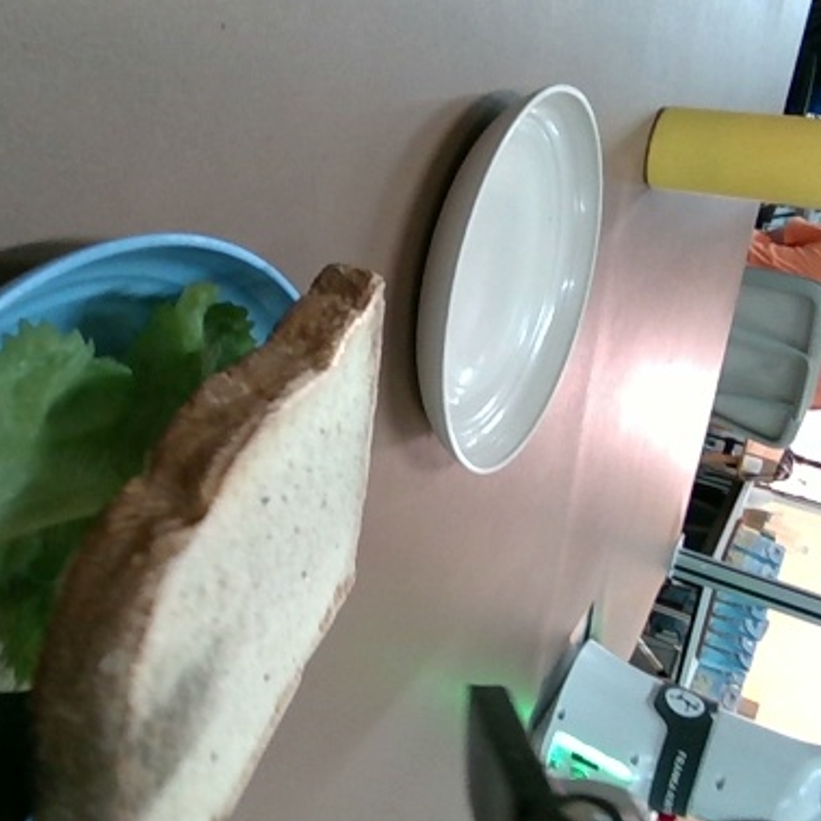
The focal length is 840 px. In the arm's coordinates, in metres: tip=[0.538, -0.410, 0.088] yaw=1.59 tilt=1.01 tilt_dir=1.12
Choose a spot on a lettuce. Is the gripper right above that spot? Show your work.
Lettuce: at (20, 445)
Where the gripper would land: (224, 699)
Gap right in the picture ~ -0.003 m
Gap up in the picture ~ 0.046 m
Picture right, in the arm's axes = (cos(yaw), sin(yaw)) = (cos(1.59), sin(1.59)) = (-0.019, 1.000)
Picture up, in the arm's axes = (-sin(yaw), cos(yaw)) = (-1.000, -0.019)
Move = gap right * picture right + gap up * picture up = -0.003 * (-0.019, 1.000) + 0.046 * (-1.000, -0.019) = (-0.046, -0.004) m
Target = tip + move = (0.538, -0.410) + (-0.046, -0.004) = (0.492, -0.414) m
Length of the move = sqrt((-0.046)**2 + (-0.004)**2) = 0.046 m
Lined up (within 0.02 m)? 0.046 >= 0.02, so no
